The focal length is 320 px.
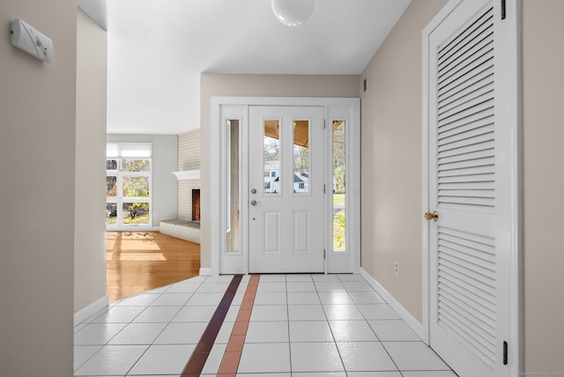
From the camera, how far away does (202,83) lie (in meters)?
3.97

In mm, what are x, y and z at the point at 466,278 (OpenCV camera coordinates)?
(1022, 500, 1761)

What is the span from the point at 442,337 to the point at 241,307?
1.65 m

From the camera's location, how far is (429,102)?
2.18 m

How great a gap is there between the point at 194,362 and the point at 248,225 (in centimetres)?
210

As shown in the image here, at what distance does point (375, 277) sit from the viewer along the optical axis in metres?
3.40

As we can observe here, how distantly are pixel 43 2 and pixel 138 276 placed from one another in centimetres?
338

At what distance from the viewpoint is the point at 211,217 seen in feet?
12.8

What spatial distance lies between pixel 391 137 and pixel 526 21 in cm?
164

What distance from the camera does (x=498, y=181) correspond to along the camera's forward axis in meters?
1.46

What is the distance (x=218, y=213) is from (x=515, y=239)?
3110 mm

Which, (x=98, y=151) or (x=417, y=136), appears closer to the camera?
(x=417, y=136)

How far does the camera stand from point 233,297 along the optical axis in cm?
317

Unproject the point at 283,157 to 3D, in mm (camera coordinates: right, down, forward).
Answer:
(17, -394, 4004)

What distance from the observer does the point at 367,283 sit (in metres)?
3.62

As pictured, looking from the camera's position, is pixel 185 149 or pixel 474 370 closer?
pixel 474 370

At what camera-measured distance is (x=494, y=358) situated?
151cm

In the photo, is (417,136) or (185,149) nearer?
(417,136)

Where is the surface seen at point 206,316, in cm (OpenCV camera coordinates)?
(-64, 108, 269)

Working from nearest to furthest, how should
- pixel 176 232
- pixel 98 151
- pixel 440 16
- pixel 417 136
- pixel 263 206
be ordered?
pixel 440 16 → pixel 417 136 → pixel 98 151 → pixel 263 206 → pixel 176 232

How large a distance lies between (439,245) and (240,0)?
2.32 metres

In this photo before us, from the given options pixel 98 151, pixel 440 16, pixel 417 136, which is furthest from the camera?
pixel 98 151

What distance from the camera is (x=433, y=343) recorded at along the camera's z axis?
2125mm
